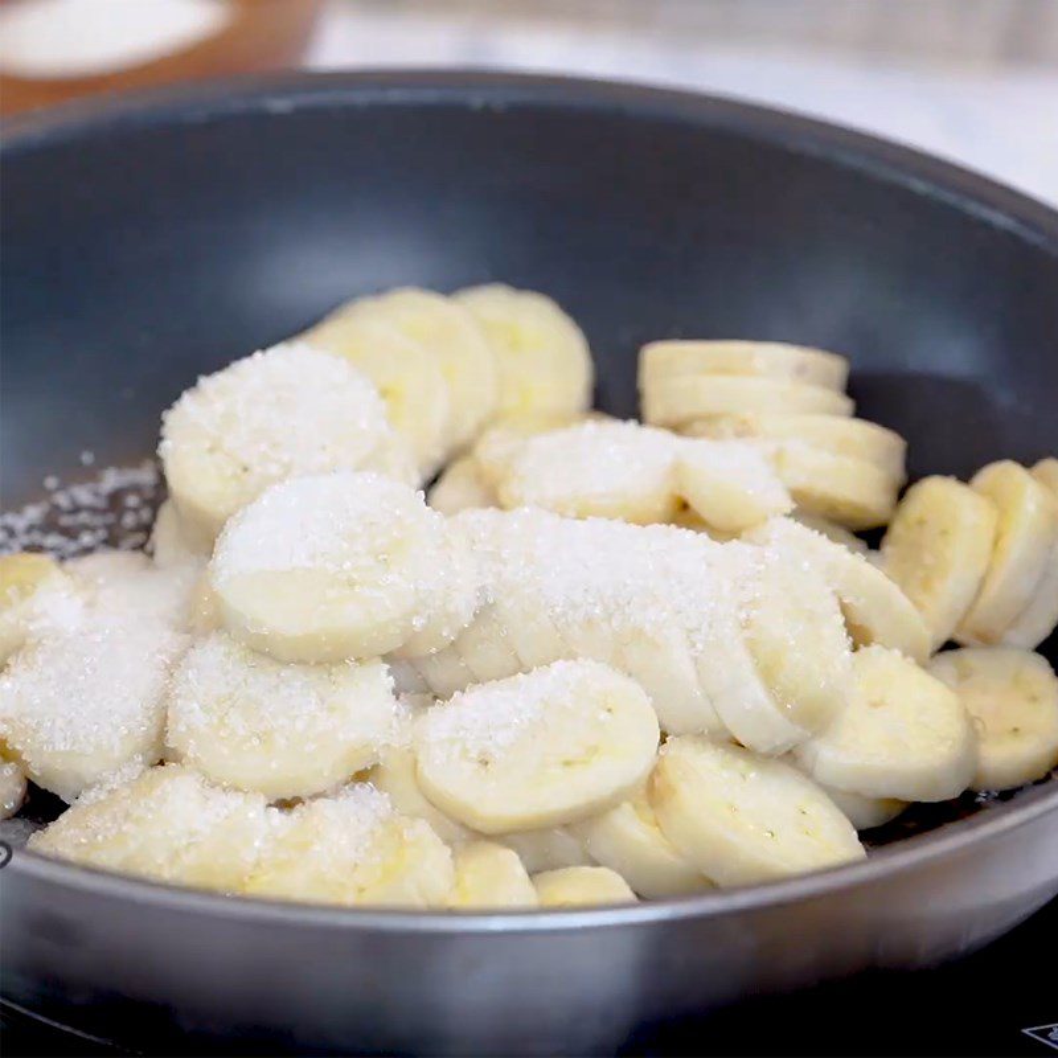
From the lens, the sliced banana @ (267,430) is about 0.319 m away.
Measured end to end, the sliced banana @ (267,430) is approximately 0.031 m.
